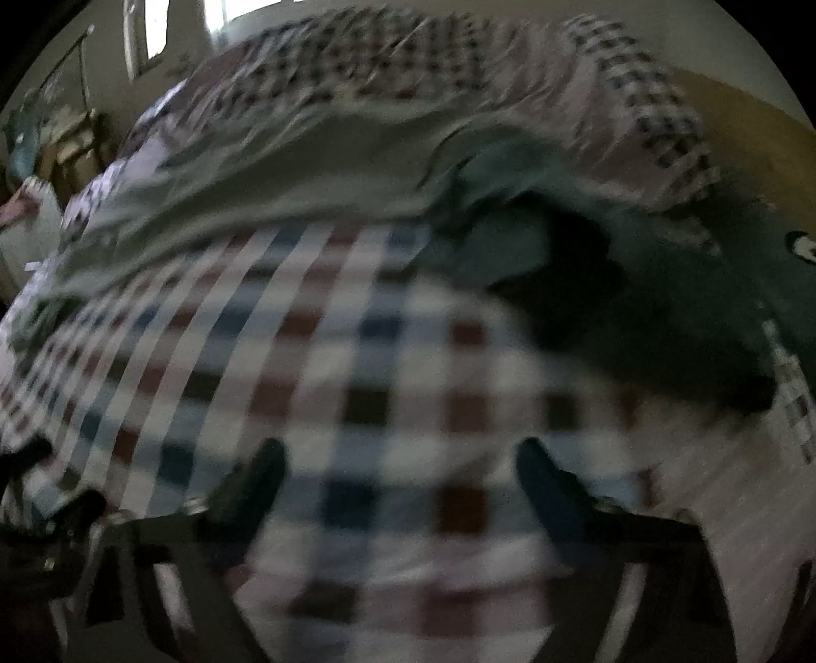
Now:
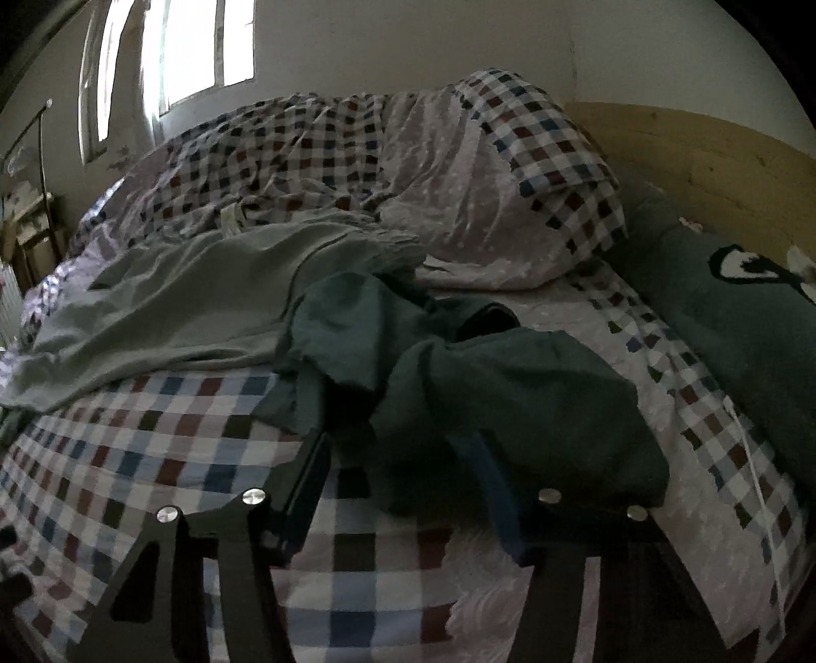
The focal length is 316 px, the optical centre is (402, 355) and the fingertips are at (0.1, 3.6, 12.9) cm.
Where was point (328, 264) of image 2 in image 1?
[485, 136]
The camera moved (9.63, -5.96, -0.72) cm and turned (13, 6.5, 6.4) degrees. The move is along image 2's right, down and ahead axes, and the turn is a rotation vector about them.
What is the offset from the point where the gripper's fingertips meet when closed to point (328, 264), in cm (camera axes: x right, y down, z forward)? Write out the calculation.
Same point in image 1: (485, 136)
Lens distortion: too large to triangulate
Depth by eye ~ 29.1 cm
Right of the camera ~ -7.2 cm
Down from the camera ~ -8.7 cm
Offset = (right, down, depth) - fingertips = (-7.2, -8.7, 29.1) - (0.1, 3.6, 12.9) = (-7.3, -12.3, 16.2) cm
Between the fingers? no
